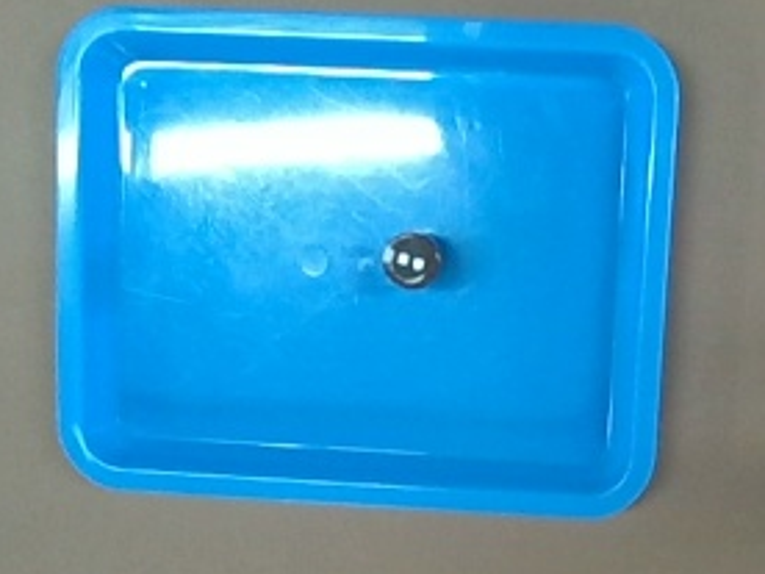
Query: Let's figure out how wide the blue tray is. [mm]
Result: 335 mm
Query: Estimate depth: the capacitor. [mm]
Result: 563 mm
